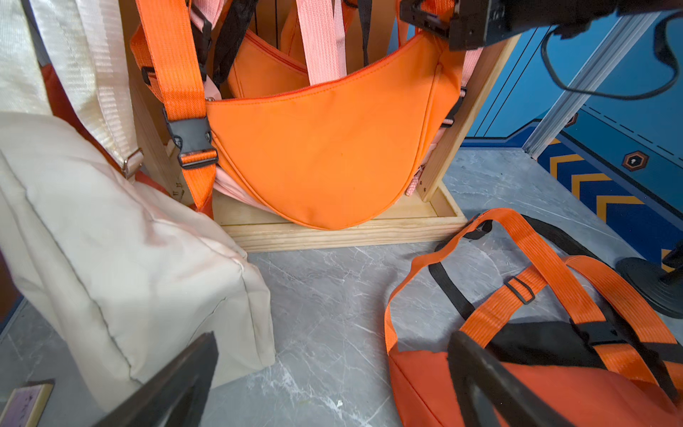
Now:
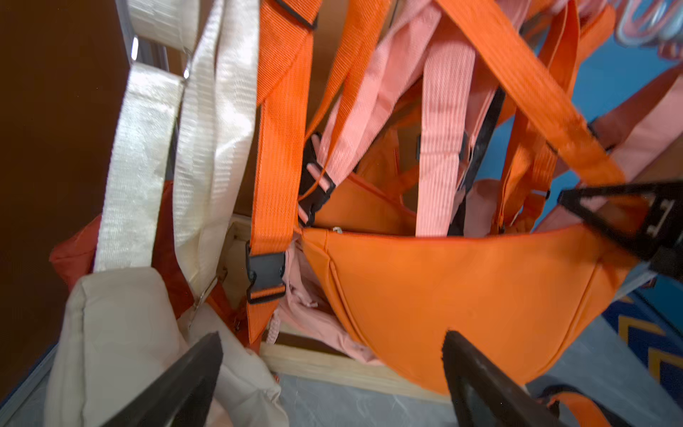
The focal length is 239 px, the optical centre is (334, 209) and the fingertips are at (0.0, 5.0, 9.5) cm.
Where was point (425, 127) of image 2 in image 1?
out of view
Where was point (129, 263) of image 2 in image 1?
[24, 110]
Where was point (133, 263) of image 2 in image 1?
[28, 110]
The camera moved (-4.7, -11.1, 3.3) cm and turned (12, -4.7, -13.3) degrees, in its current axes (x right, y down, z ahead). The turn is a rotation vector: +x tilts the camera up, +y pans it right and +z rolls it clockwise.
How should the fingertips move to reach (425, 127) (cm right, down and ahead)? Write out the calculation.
Same point in image 1: out of view, so can't triangulate
Estimated depth ≈ 22.4 cm
Right of the camera ≈ 8.6 cm
Down from the camera ≈ -7.2 cm
Offset = (right, down, depth) - fingertips = (8.6, -7.2, 22.4) - (0.0, 5.0, 9.5) = (8.6, -12.2, 12.9) cm
Would the fingertips close on that exact spot? no
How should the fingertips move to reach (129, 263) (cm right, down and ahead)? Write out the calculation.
Same point in image 1: (24, 110)
Lens distortion: small
With the camera's turn undone = (24, 110) rotated by (-12, 4.7, 13.3) degrees = (113, 116)
Parallax in y = 116 - 263 = -147 px
Pixels from centre = 116 - 209 = -93 px
Depth = (focal length · move down - pixels from centre · move ahead) / parallax = (239 · (-11.1) - (-93) · 3.3) / (-147) = (-2652.9 - (-306.9)) / (-147) = -2346 / (-147) = 16.0 cm
Right of the camera ≈ -13.7 cm
Down from the camera ≈ 3.4 cm
Offset = (right, down, depth) - fingertips = (-13.7, 3.4, 16.0) - (0.0, 5.0, 9.5) = (-13.7, -1.6, 6.5) cm
Would the fingertips close on that exact spot? no
